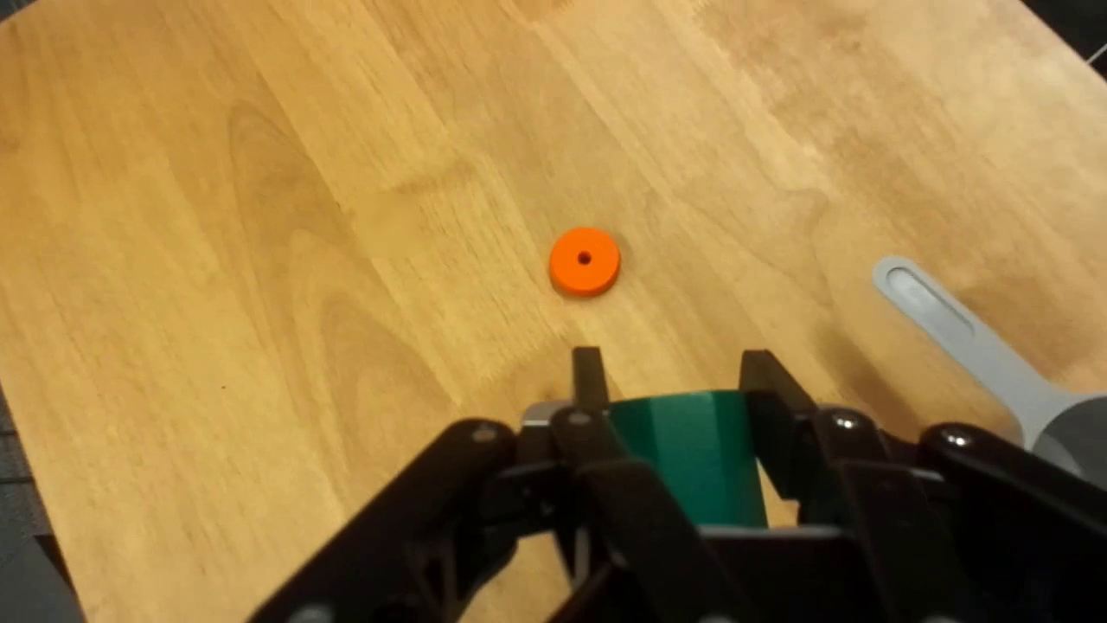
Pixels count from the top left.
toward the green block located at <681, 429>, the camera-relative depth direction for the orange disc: closer
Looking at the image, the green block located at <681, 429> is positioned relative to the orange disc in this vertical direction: down.
